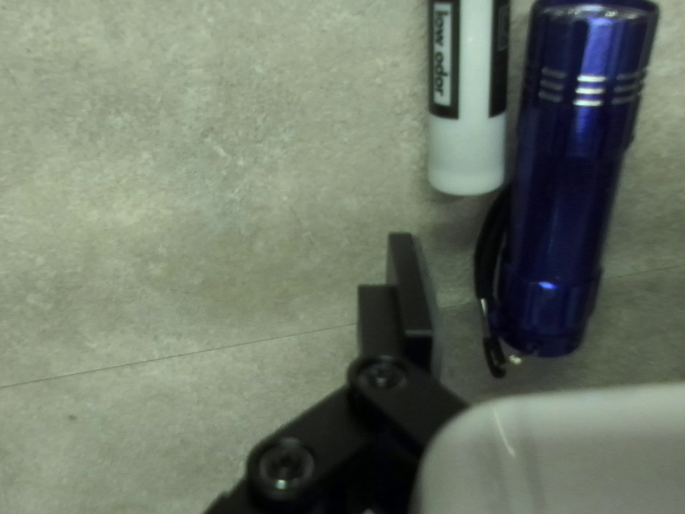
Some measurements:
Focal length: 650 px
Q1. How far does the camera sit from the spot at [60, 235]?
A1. Maybe 7.1 inches.

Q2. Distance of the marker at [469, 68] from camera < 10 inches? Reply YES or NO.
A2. YES

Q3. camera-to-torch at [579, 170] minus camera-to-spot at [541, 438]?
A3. Something like 2.5 inches.

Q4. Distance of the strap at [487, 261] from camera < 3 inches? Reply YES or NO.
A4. NO

